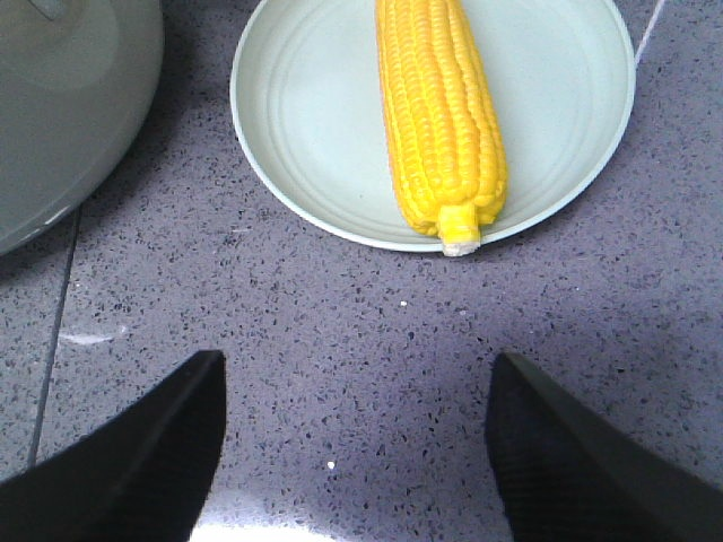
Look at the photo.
the yellow corn cob up/down offset (gripper frame) (centimeters; positive means up) = 2.5
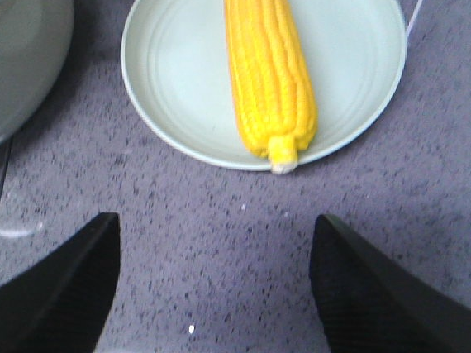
the yellow corn cob up/down offset (gripper frame) (centimeters; use signs: + is up) = 0.3
